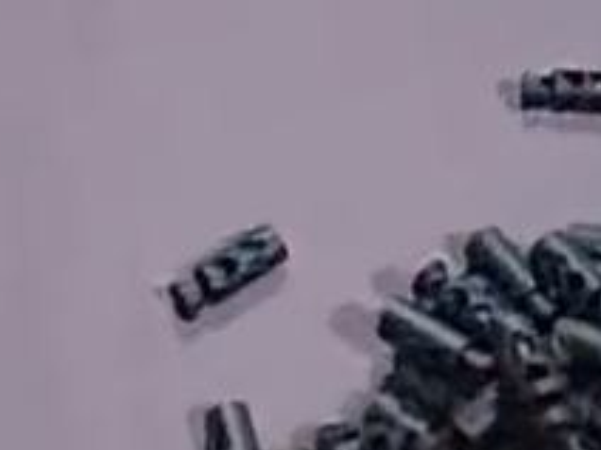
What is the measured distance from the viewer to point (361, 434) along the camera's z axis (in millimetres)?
339

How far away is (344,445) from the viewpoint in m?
0.34

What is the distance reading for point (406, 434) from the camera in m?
0.34

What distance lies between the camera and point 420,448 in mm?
337

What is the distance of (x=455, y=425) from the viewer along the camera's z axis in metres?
0.33

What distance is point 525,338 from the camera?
33.0cm

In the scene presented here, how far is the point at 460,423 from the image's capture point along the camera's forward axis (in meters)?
0.33

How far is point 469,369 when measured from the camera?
0.34 m

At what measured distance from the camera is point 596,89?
39.1 centimetres
